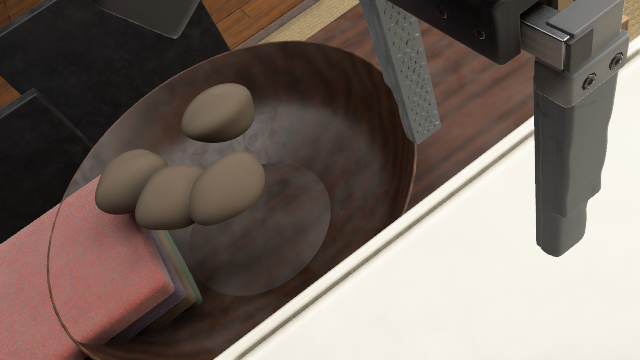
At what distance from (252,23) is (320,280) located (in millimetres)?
1885

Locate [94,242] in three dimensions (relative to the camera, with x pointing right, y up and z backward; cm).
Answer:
(-32.1, -8.9, -74.1)

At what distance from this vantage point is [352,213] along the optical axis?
2.530 feet

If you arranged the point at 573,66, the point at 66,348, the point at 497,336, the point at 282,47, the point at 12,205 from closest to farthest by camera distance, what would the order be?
the point at 573,66, the point at 497,336, the point at 66,348, the point at 282,47, the point at 12,205

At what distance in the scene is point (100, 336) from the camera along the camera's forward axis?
0.657m

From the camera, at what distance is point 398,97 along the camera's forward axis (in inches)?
9.94

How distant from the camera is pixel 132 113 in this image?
35.72 inches

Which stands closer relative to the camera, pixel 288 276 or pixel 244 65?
pixel 288 276

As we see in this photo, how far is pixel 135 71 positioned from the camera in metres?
1.516

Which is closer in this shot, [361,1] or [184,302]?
[361,1]

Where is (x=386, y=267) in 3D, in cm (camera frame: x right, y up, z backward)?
(6.8, -8.9, -53.1)

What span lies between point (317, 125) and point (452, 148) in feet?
0.750

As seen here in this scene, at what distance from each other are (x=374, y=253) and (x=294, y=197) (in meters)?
0.314

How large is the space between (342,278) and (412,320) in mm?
90

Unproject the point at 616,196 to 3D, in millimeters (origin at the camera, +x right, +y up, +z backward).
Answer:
(282, -16, -496)

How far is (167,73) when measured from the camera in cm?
157.2

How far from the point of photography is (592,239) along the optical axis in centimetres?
47.9

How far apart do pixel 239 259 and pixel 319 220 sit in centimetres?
13.9

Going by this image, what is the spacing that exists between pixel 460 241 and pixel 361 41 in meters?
0.614

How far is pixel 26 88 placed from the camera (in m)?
1.387

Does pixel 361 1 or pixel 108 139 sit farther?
pixel 108 139

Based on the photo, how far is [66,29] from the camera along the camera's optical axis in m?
1.354

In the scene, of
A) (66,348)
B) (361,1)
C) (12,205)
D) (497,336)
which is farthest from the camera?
(12,205)
